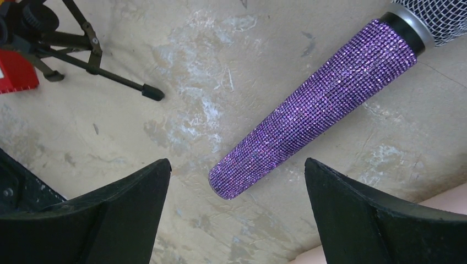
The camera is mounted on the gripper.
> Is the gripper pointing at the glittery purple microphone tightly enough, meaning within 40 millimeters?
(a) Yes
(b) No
(b) No
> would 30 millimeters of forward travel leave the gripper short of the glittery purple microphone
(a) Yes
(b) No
(a) Yes
